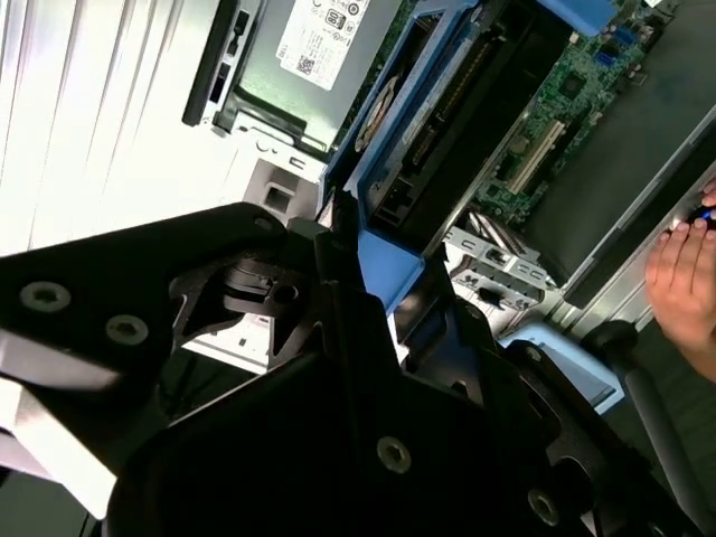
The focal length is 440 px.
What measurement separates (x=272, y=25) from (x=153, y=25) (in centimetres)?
20.8

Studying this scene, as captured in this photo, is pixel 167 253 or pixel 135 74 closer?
pixel 167 253

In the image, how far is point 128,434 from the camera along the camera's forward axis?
0.063m

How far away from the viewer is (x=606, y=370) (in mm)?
611

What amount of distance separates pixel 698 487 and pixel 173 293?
69.6 centimetres

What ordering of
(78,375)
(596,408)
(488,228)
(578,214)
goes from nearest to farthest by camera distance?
(78,375) → (578,214) → (488,228) → (596,408)

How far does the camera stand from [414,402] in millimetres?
79

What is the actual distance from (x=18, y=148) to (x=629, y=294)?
2.505ft

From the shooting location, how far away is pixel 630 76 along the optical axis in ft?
1.423

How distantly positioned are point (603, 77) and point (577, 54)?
3.8 cm

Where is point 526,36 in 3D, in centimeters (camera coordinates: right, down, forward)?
(4.4, -6.0, 11.5)

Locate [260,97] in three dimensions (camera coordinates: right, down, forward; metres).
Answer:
(-0.067, -0.117, 0.307)

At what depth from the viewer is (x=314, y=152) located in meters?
0.323

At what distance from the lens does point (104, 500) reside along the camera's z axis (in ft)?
0.199

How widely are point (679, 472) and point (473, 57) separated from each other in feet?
2.096

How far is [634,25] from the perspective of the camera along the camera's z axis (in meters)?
0.418

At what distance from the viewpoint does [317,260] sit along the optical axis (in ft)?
0.364

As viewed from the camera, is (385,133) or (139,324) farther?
(385,133)

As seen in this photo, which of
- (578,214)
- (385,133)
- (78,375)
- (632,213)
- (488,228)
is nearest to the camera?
(78,375)

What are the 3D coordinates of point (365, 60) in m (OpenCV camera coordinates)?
(0.006, -0.139, 0.299)

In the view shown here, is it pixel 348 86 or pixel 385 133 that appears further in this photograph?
pixel 348 86

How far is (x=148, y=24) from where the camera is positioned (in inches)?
16.52

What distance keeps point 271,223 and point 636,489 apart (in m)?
0.101
